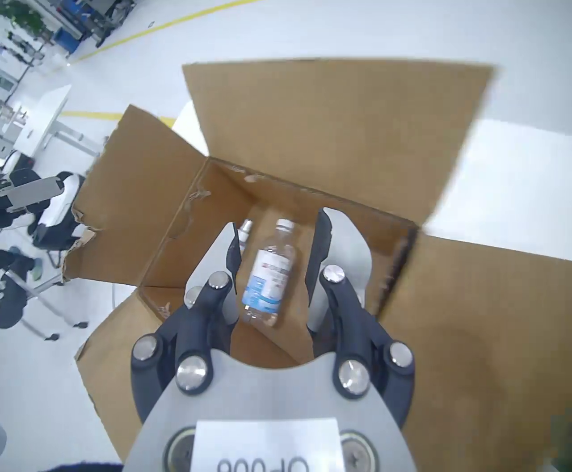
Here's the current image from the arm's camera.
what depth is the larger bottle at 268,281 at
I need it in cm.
The depth is 34.4cm.
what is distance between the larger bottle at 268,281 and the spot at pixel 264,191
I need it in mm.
roughly 146mm
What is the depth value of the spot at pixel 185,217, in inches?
Roughly 13.6in from the viewpoint.
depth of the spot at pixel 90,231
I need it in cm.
It's roughly 25.4cm from the lens.
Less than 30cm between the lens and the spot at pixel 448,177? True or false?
True
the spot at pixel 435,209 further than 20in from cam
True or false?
False
